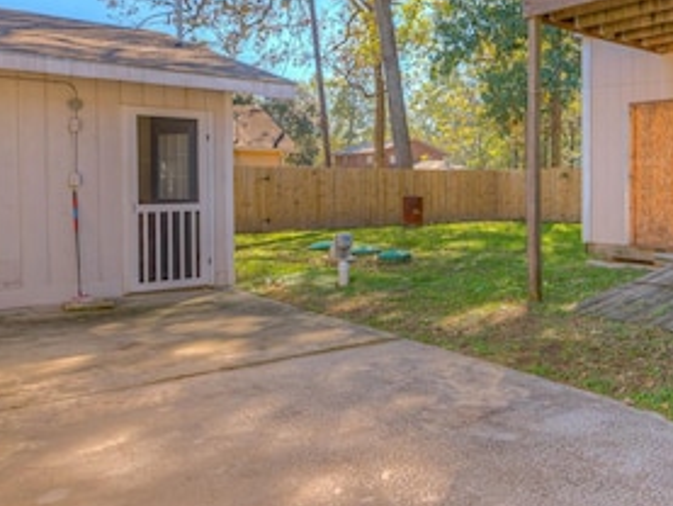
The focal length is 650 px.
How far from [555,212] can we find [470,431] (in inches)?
575

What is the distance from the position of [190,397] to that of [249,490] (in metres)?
1.38

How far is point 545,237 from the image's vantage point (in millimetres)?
12519

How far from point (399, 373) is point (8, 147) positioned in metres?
4.80

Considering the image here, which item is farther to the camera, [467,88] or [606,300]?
[467,88]

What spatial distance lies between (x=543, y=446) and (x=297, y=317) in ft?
11.8

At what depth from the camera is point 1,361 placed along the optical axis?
5390mm

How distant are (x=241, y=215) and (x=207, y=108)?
736 cm

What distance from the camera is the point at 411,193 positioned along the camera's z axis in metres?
16.5

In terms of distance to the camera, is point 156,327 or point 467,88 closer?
point 156,327

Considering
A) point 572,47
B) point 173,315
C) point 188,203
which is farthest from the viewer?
point 572,47

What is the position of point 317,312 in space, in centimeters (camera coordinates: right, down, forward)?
(-11, 56, 662)

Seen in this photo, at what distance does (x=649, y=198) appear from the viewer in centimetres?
727

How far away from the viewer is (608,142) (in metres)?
7.75

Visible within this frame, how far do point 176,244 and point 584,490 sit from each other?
20.2 ft

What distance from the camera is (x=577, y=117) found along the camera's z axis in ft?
103

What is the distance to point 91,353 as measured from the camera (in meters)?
5.46

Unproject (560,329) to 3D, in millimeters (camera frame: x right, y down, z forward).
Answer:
(1873, 649, 5225)

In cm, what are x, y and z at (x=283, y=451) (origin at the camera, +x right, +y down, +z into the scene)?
(-21, 94, 336)

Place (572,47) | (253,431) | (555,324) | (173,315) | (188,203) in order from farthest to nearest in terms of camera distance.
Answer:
(572,47) > (188,203) > (173,315) > (555,324) > (253,431)

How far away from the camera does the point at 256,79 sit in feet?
25.4

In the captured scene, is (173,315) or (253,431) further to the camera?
(173,315)

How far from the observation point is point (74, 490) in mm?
3163
